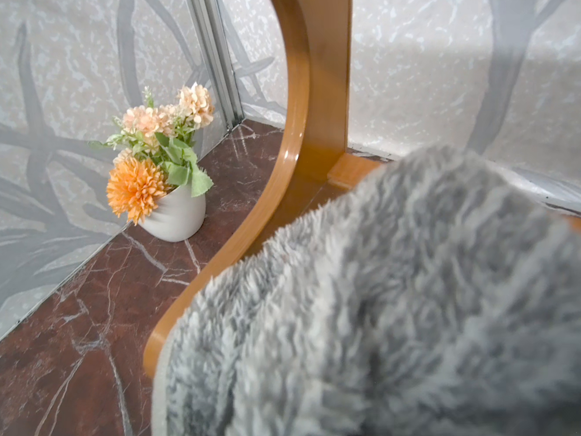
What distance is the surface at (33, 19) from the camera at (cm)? Around 29.3 centimeters.
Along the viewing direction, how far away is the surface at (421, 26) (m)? Close to 0.331 meters.
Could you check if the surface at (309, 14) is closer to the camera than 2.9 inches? Nope
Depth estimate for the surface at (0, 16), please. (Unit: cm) The camera is 27.2 centimeters from the surface at (0, 16).
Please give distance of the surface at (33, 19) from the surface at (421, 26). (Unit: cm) approx 41.7 centimeters
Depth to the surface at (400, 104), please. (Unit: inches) Maybe 15.6 inches.
